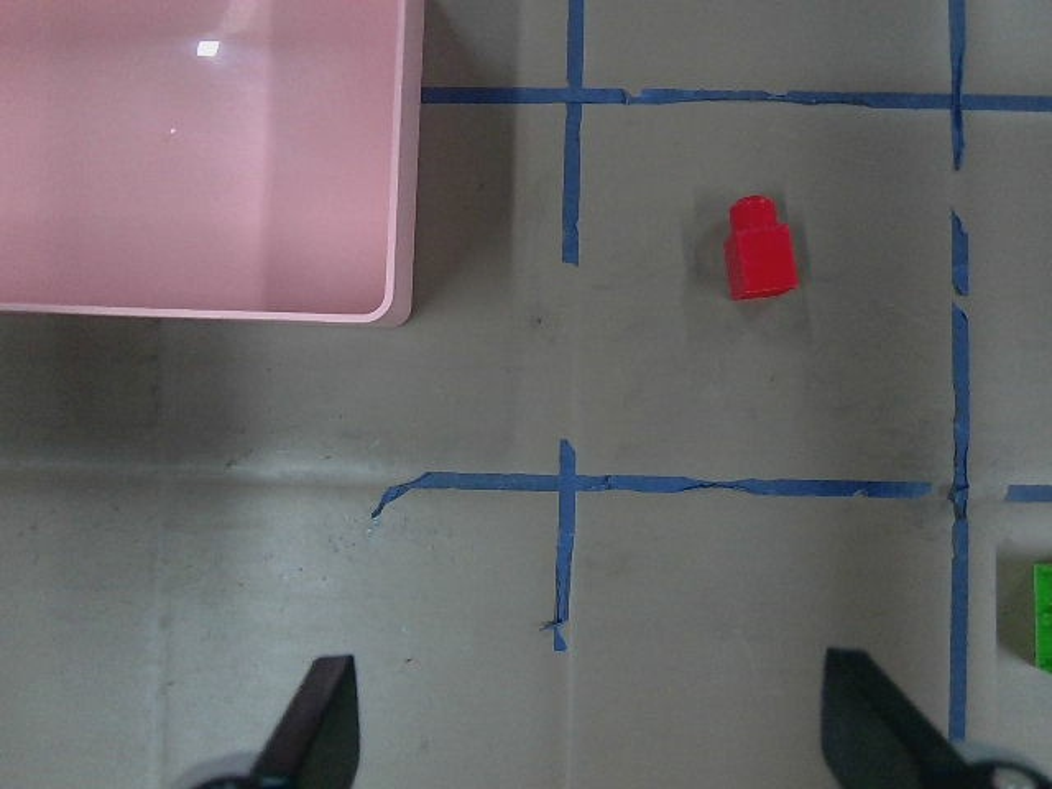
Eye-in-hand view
Input: Let me know whether the red block at (756, 250) exceeds 1 centimeter in width.
Output: yes
Input: Estimate the actual length of the red block at (756, 250). Tell me briefly.
Output: I'd put the red block at (756, 250) at 6.3 centimeters.
Input: The red block at (756, 250) — depth? Tell me briefly.
Output: I'd say 43.6 centimeters.
